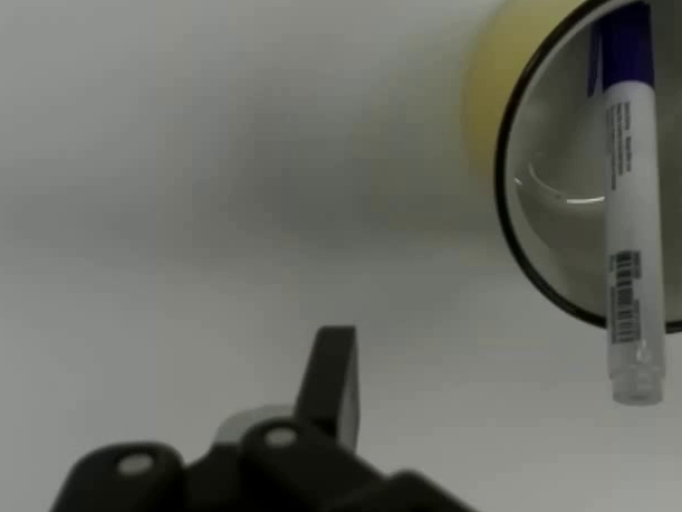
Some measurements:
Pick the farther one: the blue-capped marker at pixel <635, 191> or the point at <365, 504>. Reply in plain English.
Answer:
Looking at the blue-capped marker at pixel <635, 191> and the point at <365, 504>, the one further back is the blue-capped marker at pixel <635, 191>.
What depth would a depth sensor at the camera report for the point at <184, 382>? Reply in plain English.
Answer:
Looking through the camera, the point at <184, 382> is about 32.0 cm away.
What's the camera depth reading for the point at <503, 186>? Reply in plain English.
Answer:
Relative to the camera, the point at <503, 186> sits at a depth of 20.1 cm.
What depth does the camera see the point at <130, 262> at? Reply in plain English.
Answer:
The camera depth at the point at <130, 262> is 30.1 cm.
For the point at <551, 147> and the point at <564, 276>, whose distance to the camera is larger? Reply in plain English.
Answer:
Out of the point at <551, 147> and the point at <564, 276>, the one further from the camera is the point at <551, 147>.
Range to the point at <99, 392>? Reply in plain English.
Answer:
Seen from the camera, the point at <99, 392> lies at a depth of 32.0 cm.
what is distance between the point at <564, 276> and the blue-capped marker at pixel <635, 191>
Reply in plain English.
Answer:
The point at <564, 276> and the blue-capped marker at pixel <635, 191> are 3.1 cm apart.
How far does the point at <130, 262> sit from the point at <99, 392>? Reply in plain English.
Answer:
The direct distance between the point at <99, 392> and the point at <130, 262> works out to 5.5 cm.
